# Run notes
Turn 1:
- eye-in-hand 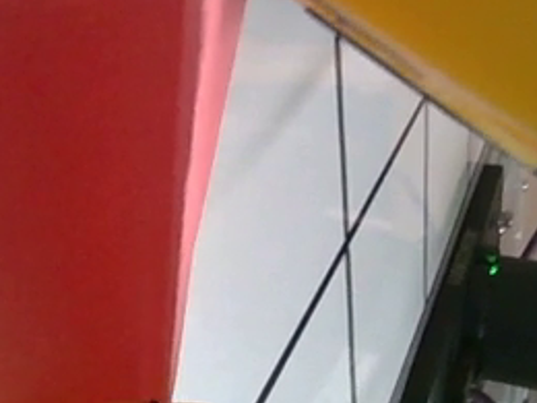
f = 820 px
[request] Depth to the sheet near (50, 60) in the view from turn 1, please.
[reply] 7.8 cm
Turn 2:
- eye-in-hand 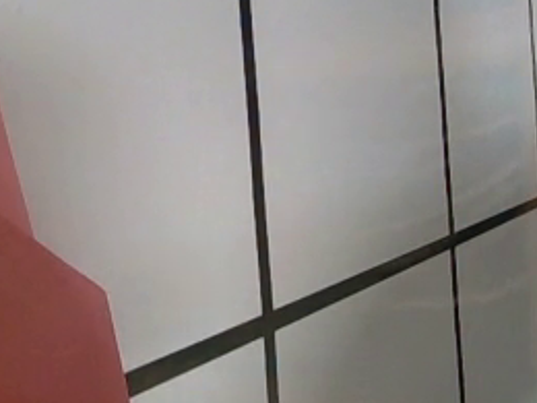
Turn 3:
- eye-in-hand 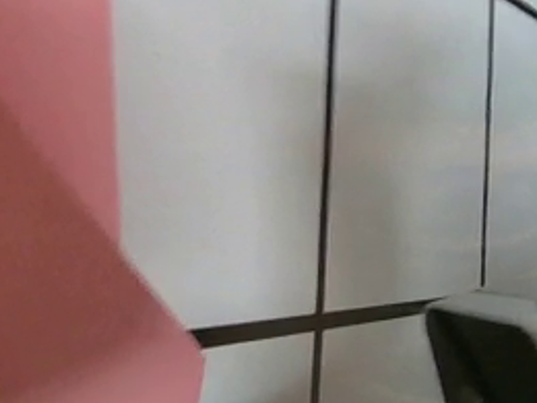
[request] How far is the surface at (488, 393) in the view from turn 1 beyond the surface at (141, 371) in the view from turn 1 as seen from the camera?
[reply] 34.0 cm
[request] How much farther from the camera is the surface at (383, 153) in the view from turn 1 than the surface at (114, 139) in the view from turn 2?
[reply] 14.3 cm
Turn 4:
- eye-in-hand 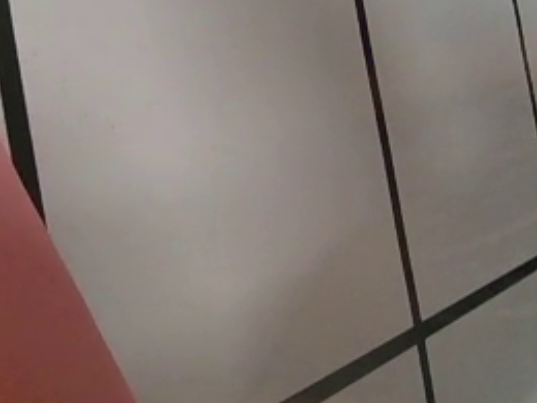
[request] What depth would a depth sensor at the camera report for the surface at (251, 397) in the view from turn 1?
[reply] 18.0 cm
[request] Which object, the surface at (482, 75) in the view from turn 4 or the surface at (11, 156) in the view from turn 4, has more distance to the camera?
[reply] The surface at (482, 75) in the view from turn 4
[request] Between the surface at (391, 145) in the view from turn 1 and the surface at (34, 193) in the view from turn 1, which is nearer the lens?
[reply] The surface at (34, 193) in the view from turn 1
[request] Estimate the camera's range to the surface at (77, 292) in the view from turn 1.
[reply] 9.0 cm
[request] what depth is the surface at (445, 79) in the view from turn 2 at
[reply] 23.8 cm
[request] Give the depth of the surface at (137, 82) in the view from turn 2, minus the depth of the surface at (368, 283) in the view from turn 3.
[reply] -8.5 cm
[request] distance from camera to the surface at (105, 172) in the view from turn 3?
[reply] 13.2 cm
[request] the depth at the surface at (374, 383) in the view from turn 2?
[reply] 19.5 cm
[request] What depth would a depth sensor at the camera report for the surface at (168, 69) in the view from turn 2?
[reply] 13.0 cm
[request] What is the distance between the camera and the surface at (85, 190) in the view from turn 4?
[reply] 11.5 cm
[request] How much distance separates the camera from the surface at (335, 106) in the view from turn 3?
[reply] 19.2 cm
